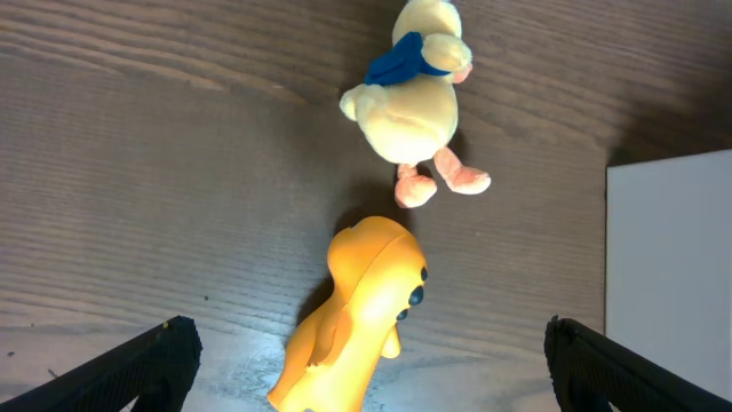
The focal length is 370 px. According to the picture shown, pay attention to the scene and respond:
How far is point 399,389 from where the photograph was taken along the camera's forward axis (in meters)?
0.292

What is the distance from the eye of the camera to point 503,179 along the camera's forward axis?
30.3 cm

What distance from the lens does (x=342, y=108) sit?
0.902 feet

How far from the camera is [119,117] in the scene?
26.9 cm

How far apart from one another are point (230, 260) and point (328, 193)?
0.089 meters

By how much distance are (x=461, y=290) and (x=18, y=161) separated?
0.340m

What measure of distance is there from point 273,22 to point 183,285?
0.210m

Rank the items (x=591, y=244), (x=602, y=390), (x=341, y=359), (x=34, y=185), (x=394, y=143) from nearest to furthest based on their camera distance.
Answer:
1. (x=602, y=390)
2. (x=341, y=359)
3. (x=394, y=143)
4. (x=34, y=185)
5. (x=591, y=244)

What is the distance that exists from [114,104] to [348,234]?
197mm

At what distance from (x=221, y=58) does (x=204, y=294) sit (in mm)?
177

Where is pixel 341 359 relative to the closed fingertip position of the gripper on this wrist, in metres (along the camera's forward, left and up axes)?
(0.116, 0.015, -0.053)

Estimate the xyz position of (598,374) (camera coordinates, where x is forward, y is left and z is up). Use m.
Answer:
(0.071, -0.045, -0.033)

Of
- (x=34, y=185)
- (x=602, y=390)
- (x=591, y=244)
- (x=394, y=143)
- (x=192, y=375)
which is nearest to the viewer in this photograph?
(x=602, y=390)

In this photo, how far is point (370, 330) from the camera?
22.3 centimetres

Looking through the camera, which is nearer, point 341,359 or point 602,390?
point 602,390

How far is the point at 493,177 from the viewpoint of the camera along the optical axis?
0.302 metres

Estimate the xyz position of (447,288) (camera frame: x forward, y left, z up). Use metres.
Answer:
(0.297, -0.063, -0.065)

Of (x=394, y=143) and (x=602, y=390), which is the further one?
(x=394, y=143)

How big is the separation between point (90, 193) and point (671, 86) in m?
0.480

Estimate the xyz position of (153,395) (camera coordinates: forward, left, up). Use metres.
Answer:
(0.084, 0.049, -0.043)

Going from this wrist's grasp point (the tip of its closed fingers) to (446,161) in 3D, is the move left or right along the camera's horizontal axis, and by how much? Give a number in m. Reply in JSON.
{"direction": "right", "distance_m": 0.054}

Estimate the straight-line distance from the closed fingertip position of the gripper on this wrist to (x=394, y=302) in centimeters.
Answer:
13.3

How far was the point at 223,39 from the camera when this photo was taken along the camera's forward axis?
27.8 centimetres

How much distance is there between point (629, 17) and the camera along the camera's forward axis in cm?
31.7

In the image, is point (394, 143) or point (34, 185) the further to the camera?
point (34, 185)

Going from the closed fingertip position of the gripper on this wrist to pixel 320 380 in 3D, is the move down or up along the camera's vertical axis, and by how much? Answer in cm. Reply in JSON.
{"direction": "down", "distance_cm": 6.4}

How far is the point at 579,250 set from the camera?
310mm
